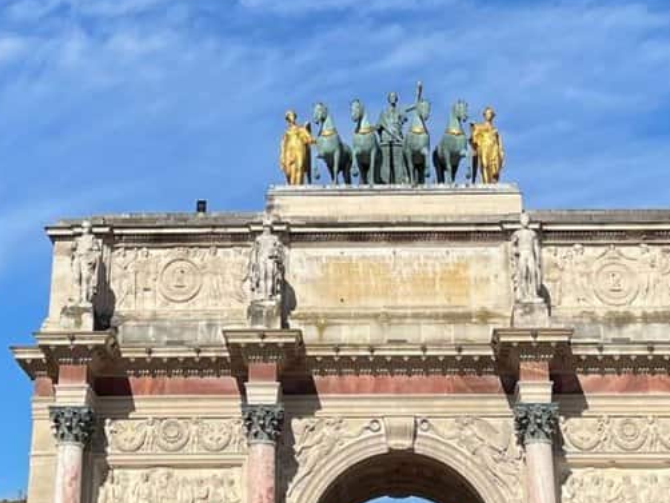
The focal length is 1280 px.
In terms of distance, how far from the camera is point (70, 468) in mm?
27332

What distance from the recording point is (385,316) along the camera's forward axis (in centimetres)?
2919

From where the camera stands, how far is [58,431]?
2763 centimetres

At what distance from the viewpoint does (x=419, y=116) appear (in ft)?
107

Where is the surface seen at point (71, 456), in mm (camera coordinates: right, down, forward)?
(-5672, 4424, 27423)

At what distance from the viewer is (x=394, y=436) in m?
28.0

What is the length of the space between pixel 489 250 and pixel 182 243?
23.7ft

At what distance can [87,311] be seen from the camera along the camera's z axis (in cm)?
2854

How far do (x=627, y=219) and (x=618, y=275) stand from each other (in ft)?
4.54

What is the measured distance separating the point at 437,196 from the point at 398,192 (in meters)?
0.94

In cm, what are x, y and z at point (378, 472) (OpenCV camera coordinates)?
(103, 526, 3007)

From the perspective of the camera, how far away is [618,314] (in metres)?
29.1

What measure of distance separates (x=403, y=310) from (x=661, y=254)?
245 inches

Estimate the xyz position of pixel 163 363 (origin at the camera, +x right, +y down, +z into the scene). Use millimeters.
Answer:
(-3868, 2532, 28809)

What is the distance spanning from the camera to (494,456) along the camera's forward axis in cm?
2789

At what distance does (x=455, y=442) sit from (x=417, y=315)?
3.08 meters

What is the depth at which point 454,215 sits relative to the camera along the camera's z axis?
30496mm

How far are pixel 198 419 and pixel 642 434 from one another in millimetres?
9941
